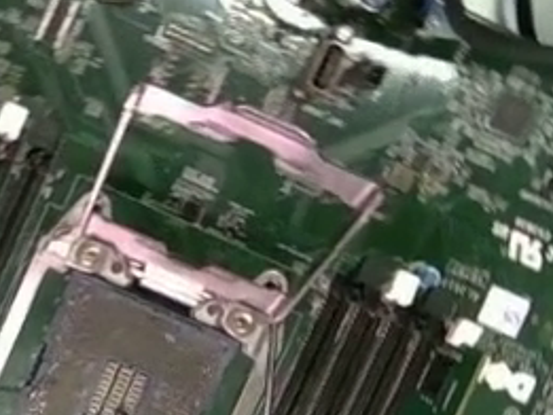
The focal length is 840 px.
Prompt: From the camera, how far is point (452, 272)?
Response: 10.2 in

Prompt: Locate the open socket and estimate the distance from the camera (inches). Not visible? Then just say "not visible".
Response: (119, 380), 9.3 in

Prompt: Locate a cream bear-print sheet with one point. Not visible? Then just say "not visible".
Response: not visible

